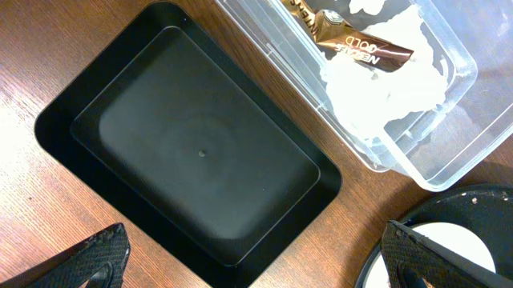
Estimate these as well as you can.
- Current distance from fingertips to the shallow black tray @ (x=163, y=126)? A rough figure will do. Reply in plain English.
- Distance from the claw tips to the shallow black tray @ (x=163, y=126) is estimated at 23 cm.
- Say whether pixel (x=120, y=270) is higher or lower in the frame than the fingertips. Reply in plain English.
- Pixel (x=120, y=270) is lower in the frame.
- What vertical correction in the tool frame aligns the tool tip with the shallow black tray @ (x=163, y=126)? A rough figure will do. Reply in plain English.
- In gripper coordinates, the vertical correction needed to align with the shallow black tray @ (x=163, y=126) is 4 cm down.
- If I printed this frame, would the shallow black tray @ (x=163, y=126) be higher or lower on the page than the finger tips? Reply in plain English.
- In the frame, the shallow black tray @ (x=163, y=126) appears higher than the finger tips.
